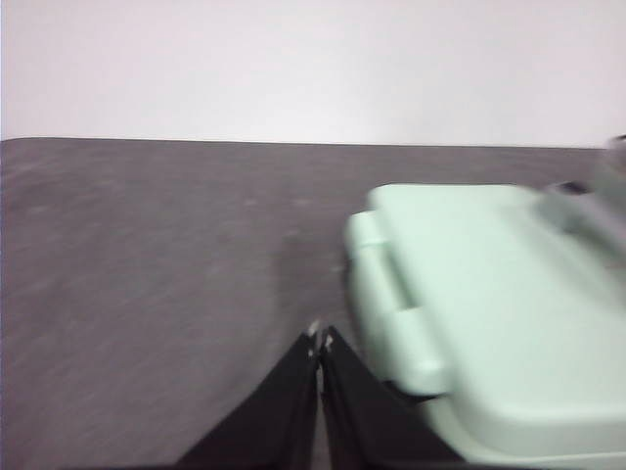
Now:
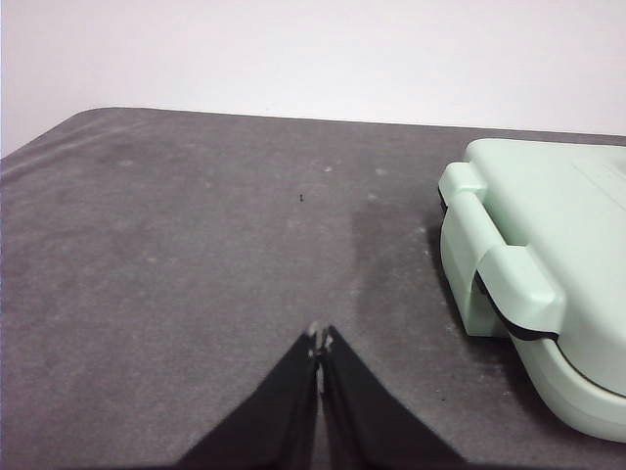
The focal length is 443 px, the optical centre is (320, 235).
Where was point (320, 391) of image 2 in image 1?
on the gripper
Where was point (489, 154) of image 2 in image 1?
[391, 204]
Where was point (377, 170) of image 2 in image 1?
[297, 201]
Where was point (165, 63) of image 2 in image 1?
[73, 91]
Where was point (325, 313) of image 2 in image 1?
[249, 369]
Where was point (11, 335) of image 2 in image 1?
out of view
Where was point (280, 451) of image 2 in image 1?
on the gripper
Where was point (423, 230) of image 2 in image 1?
[340, 268]
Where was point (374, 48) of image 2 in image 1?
[289, 75]
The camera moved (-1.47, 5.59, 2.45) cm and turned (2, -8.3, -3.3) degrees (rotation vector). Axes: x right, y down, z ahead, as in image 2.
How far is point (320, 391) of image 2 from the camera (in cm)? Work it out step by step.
Same point in image 1: it moves with the camera, so can't triangulate
Depth ≈ 11.0 cm
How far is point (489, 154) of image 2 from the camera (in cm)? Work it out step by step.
Same point in image 1: (391, 204)
Lens distortion: small
With the camera's turn undone = (391, 204) rotated by (-2, 8.3, 3.3) degrees = (460, 225)
Parallax in y = 225 − 154 = 71 px
Pixels from centre = 225 − 235 = -10 px
Depth = (focal length × move down − pixels from centre × move ahead) / parallax = (443 × 5.59 − (-10) × 2.45) / 71 = (2476.37 − (-24.5)) / 71 = 2500.87 / 71 = 35.2 cm
